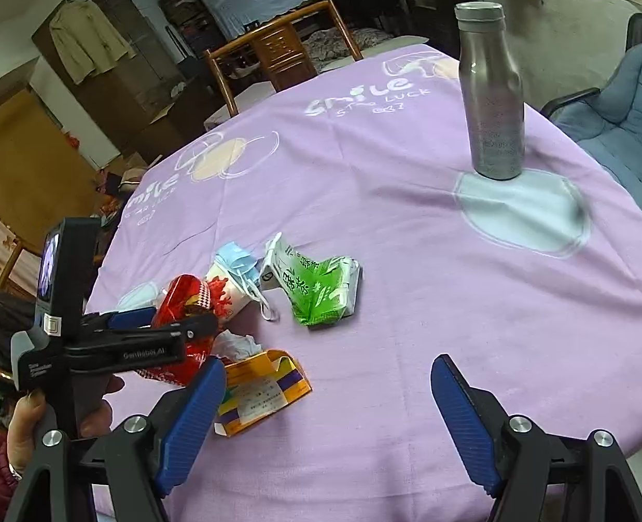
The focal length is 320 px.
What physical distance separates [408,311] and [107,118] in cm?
265.2

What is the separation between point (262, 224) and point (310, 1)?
4450 millimetres

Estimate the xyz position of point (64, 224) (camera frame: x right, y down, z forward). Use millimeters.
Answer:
(-158, -25, 150)

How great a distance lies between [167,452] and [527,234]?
32.6 centimetres

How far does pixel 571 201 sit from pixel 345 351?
0.288 meters

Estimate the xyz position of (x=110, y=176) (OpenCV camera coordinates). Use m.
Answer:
(-1.321, -0.546, 1.650)

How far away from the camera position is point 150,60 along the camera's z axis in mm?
2165

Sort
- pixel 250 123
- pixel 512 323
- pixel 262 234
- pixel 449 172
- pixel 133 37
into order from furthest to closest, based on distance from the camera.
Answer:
pixel 133 37 > pixel 250 123 > pixel 262 234 > pixel 449 172 > pixel 512 323

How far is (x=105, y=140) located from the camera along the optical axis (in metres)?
2.028

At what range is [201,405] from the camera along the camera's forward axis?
0.093 metres

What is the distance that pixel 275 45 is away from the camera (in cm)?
104.3

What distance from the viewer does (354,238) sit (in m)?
0.361

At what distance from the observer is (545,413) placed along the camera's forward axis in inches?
6.90

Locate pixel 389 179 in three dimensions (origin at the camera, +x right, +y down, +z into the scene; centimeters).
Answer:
(8.6, -10.3, 39.0)

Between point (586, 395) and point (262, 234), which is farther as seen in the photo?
point (262, 234)

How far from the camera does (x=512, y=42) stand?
3.501 feet

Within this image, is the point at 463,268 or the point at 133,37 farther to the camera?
the point at 133,37

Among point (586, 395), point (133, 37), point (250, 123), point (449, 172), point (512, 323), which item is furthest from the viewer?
point (133, 37)

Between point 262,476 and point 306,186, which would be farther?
point 306,186

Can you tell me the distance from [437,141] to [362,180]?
0.125 m

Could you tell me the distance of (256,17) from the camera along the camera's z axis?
357.7cm

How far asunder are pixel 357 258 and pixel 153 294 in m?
0.342

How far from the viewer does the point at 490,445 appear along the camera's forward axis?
64 mm
